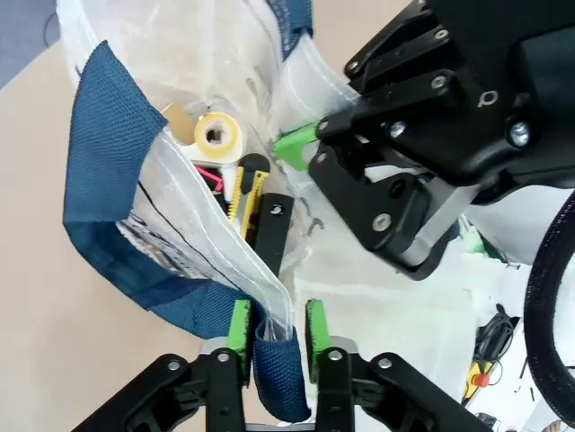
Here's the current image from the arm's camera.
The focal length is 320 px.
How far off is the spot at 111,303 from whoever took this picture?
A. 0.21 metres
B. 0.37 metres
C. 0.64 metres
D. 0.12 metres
B. 0.37 metres
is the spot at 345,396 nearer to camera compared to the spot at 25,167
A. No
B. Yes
B. Yes
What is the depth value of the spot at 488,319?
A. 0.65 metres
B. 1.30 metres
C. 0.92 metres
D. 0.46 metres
A. 0.65 metres
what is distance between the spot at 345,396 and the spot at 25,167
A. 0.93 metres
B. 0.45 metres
B. 0.45 metres
